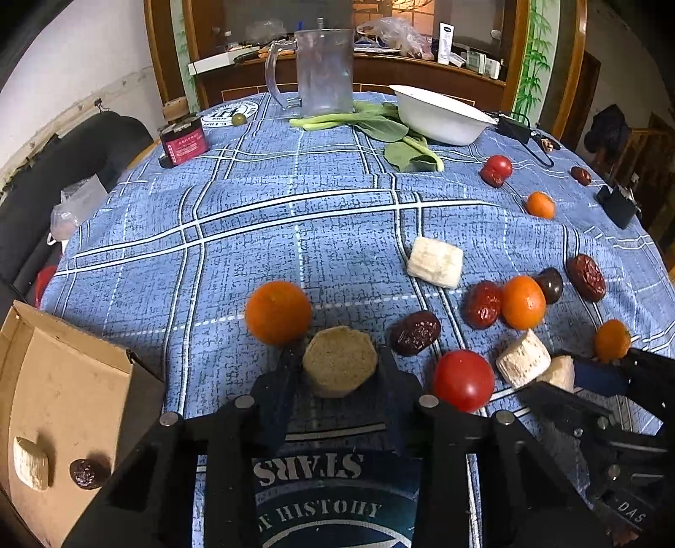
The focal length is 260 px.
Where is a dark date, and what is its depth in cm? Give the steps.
Pixel: (418, 330)
Opposite edges: (403, 317), (425, 348)
Size in pixels = √((425 − 403)² + (348 − 317)²) = 38 px
Actual size ≈ 1.9 cm
Depth = focal length × actual size ÷ size in pixels = 260 × 1.9 ÷ 38 = 13.0 cm
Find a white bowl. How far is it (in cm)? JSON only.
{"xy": [441, 119], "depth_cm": 23.9}
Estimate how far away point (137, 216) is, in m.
0.175
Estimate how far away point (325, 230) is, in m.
0.175
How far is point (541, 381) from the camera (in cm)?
9.2
